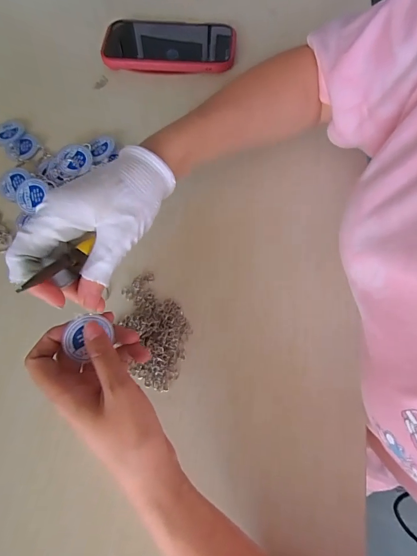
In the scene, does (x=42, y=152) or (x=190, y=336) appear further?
(x=42, y=152)

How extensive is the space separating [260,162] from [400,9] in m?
0.153

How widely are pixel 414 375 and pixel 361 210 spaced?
0.119 metres

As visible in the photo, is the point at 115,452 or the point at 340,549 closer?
the point at 115,452

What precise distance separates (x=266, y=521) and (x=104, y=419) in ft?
0.519

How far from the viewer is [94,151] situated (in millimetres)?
388

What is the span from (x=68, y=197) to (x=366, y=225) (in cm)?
20.6

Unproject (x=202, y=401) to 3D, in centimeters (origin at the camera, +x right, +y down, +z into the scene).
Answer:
(-0.6, 11.1, 30.8)

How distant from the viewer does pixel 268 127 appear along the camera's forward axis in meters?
0.337

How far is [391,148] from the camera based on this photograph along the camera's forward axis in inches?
9.46

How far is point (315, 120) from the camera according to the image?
0.356 m

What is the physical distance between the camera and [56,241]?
0.224m

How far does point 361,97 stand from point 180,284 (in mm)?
227

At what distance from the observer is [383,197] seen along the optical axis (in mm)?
237

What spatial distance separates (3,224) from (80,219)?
198 mm

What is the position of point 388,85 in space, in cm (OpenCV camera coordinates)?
(13.7, -14.7, 26.5)

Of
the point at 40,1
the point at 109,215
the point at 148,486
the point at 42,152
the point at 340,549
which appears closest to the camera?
the point at 148,486

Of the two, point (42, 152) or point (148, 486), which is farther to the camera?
point (42, 152)

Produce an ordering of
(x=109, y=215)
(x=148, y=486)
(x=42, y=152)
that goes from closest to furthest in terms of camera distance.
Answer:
1. (x=148, y=486)
2. (x=109, y=215)
3. (x=42, y=152)

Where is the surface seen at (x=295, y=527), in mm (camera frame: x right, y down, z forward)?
(68, 195, 267)

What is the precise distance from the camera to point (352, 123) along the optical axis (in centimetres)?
31.0

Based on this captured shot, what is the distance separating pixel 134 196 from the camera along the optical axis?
23.8 cm

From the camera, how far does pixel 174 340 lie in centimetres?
31.4
